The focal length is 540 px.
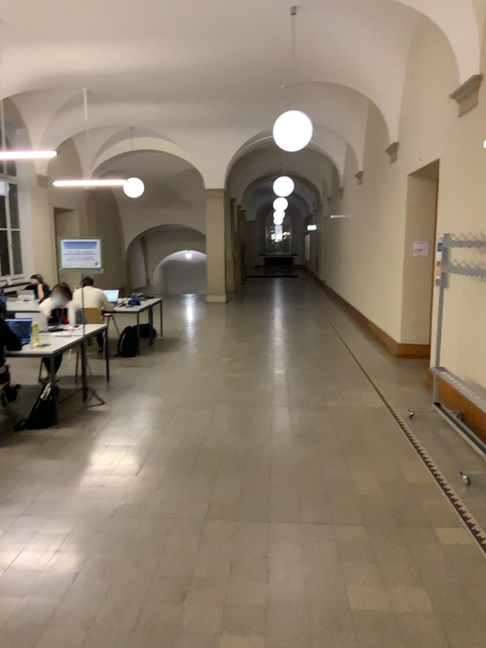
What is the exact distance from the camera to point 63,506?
353 cm

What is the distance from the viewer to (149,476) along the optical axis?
13.1 ft

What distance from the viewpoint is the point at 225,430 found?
489cm

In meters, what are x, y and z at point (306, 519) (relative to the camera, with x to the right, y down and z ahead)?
(0.41, 1.28, 3.39)

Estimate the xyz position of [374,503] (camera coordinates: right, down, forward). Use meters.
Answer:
(0.89, 1.25, 3.58)

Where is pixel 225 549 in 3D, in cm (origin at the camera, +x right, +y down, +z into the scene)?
(-9, 132, 305)

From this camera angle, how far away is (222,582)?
276cm

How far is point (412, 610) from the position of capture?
2.54 m

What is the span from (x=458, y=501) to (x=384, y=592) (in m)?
1.18

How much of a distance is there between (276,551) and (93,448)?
2.07 metres

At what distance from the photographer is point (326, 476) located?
4.01 metres

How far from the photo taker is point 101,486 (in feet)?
12.5

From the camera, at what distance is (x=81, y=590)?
2682 mm

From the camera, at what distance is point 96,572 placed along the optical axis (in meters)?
2.82

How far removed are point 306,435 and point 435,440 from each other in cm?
110
